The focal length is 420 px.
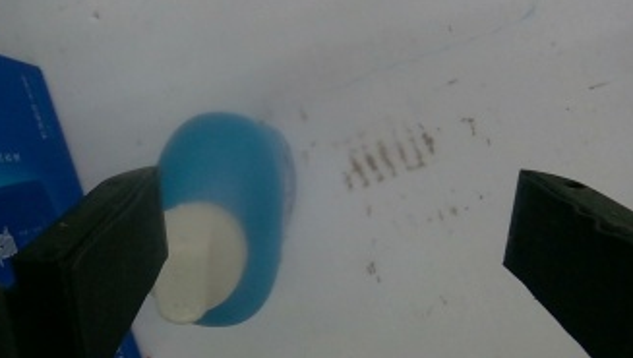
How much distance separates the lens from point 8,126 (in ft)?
0.815

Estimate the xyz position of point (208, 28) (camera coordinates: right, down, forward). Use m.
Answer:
(-0.082, -0.113, 0.306)

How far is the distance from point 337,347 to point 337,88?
0.646 ft

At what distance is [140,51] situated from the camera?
30.5cm

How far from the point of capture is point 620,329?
72mm

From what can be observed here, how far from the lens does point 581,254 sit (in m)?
0.079

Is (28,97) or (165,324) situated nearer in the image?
(28,97)

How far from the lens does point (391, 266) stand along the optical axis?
0.324 m

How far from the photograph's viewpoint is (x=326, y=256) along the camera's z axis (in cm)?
32.2

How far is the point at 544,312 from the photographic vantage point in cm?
33.1

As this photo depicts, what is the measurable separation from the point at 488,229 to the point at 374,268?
0.296ft

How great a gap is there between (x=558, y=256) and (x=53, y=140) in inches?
12.48

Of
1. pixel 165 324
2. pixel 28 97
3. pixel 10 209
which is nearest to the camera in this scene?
pixel 10 209

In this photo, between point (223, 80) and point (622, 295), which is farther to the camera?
point (223, 80)

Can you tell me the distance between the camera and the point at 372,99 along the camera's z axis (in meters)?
0.314

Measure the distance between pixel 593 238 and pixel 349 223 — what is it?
0.810ft

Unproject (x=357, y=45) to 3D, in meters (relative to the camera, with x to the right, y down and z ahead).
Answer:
(0.030, -0.100, 0.310)

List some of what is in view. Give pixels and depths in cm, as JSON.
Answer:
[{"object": "blue bottle", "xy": [231, 208], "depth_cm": 14.1}]
